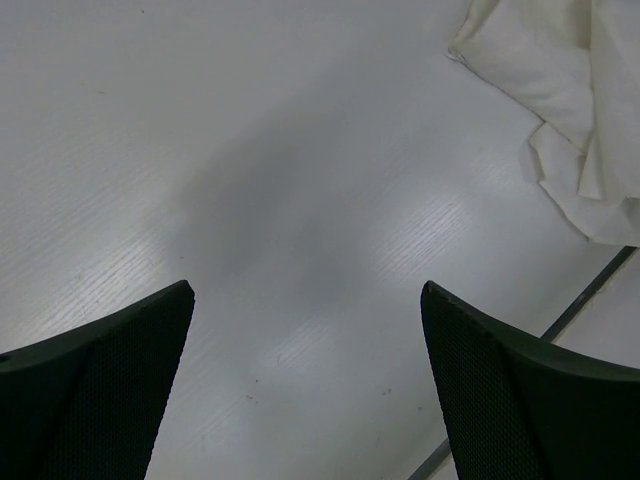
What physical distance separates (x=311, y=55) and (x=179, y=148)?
127mm

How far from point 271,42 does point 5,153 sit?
200 mm

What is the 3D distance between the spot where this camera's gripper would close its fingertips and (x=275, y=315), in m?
0.174

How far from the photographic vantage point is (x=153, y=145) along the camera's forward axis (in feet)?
0.921

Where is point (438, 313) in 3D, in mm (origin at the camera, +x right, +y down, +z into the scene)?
(38, 22, 125)

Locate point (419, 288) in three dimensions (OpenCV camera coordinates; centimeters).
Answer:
(8.9, 4.0, 35.3)

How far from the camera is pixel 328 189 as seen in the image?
1.057 ft

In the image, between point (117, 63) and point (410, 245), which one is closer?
point (117, 63)

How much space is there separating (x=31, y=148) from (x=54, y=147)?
13mm

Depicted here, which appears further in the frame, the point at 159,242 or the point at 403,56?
the point at 403,56

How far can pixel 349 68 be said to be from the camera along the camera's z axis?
1.053 ft

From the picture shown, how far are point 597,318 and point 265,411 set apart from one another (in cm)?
36.1

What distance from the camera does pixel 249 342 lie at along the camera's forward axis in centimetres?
31.1

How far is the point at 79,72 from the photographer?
0.867 feet

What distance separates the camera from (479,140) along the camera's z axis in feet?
1.191

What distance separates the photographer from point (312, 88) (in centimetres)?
31.3

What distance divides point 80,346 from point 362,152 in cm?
27.7

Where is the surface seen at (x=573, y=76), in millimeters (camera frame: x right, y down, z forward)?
(239, -158, 367)

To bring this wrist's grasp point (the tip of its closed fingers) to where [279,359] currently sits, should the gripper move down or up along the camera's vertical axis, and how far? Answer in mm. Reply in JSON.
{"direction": "down", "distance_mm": 77}

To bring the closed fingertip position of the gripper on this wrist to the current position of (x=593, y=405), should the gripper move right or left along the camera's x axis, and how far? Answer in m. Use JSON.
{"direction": "right", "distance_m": 0.044}

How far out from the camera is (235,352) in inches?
12.12

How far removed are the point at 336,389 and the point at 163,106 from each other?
0.862 ft

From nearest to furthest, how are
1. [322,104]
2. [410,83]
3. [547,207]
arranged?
[322,104] < [410,83] < [547,207]

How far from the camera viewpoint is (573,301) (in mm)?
410

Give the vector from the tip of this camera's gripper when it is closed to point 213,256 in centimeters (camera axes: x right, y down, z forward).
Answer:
(-7.5, -0.7, 14.9)

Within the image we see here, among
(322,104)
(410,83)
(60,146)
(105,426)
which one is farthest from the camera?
(410,83)

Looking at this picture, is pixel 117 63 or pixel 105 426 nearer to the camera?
pixel 105 426
